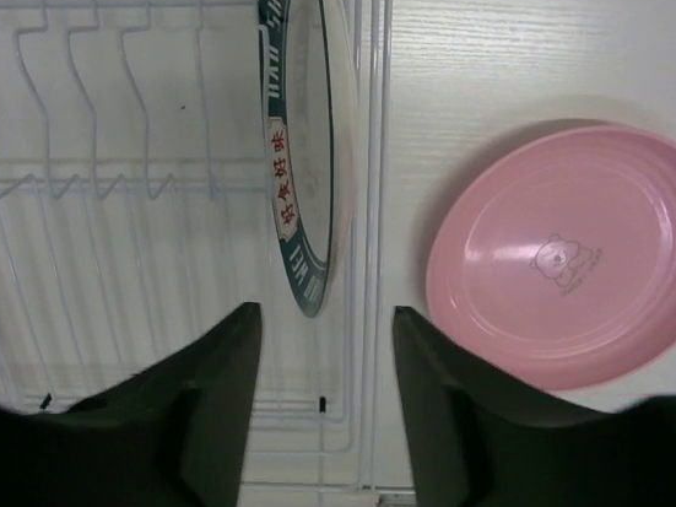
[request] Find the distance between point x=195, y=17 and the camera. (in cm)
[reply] Point x=195, y=17 sits about 28.5cm away.
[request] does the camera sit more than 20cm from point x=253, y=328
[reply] no
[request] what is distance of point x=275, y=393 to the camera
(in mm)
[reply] About 404mm from the camera.
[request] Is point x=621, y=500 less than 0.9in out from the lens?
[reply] no
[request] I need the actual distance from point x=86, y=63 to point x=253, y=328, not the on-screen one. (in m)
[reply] That's roughly 0.251m.
